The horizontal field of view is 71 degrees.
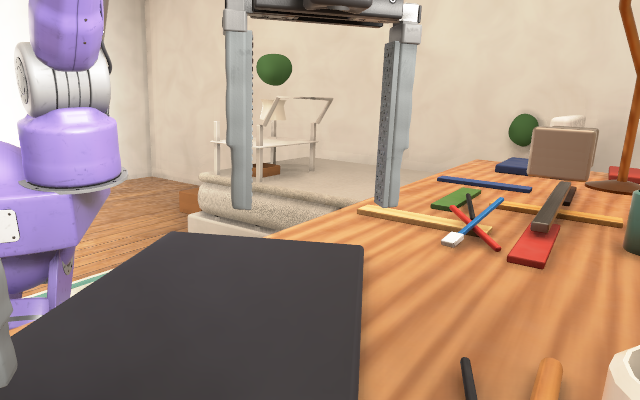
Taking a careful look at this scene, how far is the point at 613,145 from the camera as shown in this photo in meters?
2.78

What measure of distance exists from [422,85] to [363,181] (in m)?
1.08

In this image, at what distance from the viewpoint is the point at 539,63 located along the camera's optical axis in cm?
292.7

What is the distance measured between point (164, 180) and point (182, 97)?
966mm

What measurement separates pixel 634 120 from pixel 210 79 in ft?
12.98

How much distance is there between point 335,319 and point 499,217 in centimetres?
60.0

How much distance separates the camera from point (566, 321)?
0.48 metres

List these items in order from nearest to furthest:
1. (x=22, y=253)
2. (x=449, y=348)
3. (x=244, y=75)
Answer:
(x=244, y=75), (x=449, y=348), (x=22, y=253)

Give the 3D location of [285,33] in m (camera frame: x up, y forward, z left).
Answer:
(1.472, 3.943, 0.305)

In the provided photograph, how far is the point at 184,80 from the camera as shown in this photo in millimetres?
4716

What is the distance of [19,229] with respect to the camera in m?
0.69

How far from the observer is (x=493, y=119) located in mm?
3136

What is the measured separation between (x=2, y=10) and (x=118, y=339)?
14.895 feet

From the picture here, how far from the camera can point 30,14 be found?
616 millimetres

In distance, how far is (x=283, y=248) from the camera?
0.63 m

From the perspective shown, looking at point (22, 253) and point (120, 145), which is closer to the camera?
point (22, 253)

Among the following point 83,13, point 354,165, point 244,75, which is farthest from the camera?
point 354,165

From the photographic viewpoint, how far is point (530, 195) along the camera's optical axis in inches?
45.37

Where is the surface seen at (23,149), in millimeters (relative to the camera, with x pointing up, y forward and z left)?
(80, 703, 467)

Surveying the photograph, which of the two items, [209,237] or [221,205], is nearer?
[209,237]

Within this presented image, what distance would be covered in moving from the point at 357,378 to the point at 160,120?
512.9 cm

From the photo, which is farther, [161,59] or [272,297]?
[161,59]

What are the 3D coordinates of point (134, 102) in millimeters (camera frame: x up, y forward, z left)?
(1078, 4932, 2051)
